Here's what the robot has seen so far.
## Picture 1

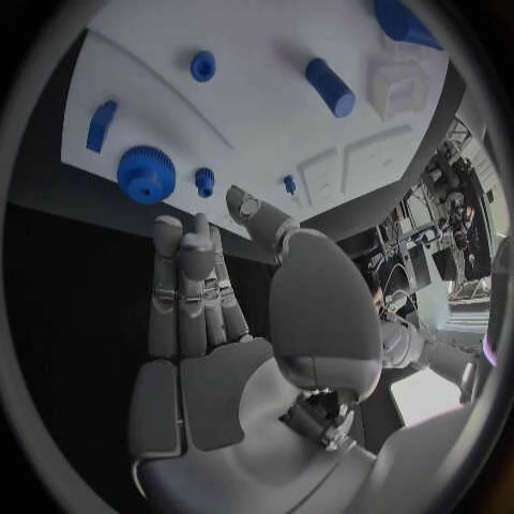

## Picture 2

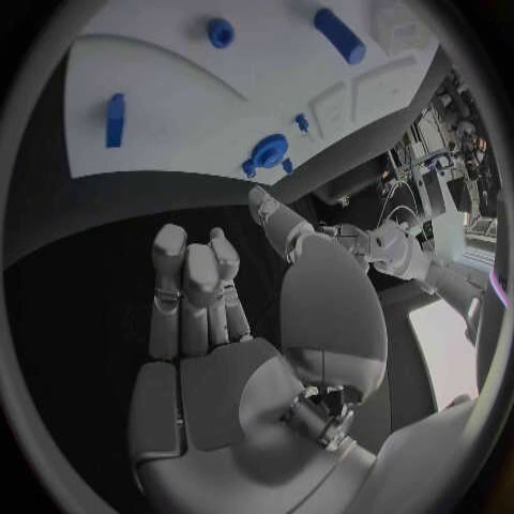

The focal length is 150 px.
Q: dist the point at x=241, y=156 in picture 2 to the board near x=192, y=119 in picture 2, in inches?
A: Close to 4.1 inches.
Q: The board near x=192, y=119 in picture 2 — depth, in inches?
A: Somewhere near 4.1 inches.
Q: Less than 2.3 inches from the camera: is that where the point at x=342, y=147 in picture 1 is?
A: No
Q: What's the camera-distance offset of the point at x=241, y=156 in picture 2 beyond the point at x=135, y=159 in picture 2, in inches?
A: Roughly 3.8 inches.
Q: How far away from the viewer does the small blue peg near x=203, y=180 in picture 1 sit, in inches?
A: 5.3 inches, roughly.
